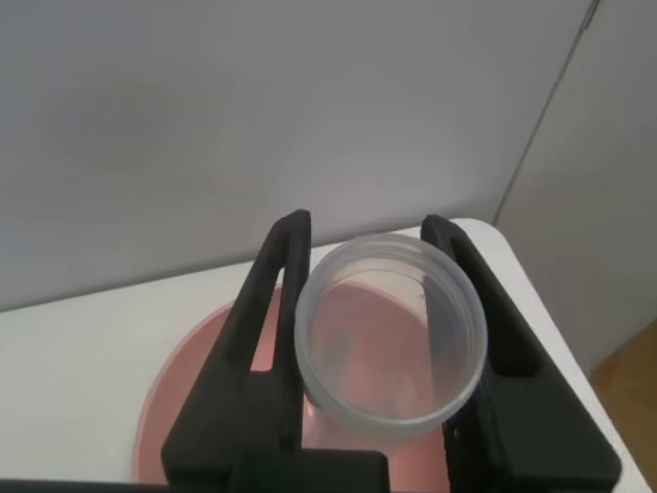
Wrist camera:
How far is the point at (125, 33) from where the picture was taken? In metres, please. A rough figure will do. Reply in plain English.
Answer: In camera coordinates, the point at (125, 33) has a depth of 0.19 metres.
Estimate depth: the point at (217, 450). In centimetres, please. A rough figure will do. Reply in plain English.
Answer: The camera is separated from the point at (217, 450) by 6 centimetres.
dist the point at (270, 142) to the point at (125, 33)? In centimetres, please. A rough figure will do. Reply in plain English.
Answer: Taking depth into account, the point at (270, 142) and the point at (125, 33) are 9 centimetres apart.
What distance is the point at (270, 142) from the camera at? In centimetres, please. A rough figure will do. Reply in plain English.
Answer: Seen from the camera, the point at (270, 142) lies at a depth of 25 centimetres.
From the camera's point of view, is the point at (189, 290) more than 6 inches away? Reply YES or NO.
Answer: YES
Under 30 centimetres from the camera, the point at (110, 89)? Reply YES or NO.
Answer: YES
